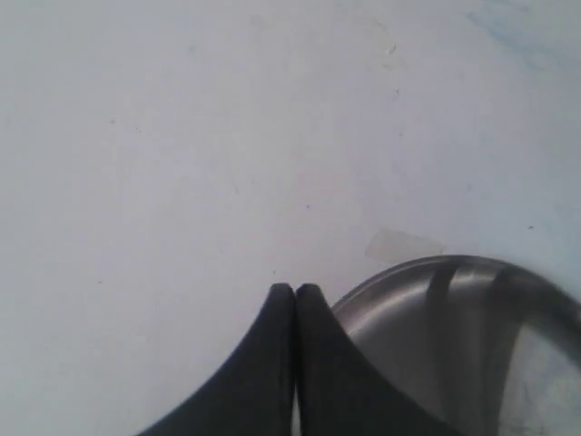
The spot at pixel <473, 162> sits 12.4 inches from the camera.
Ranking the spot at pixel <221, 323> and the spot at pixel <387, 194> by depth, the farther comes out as the spot at pixel <387, 194>.
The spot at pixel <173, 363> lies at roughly 8.6 inches from the camera.
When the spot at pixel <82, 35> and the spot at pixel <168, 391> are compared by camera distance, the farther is the spot at pixel <82, 35>.
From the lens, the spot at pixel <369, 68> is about 13.1 inches away.
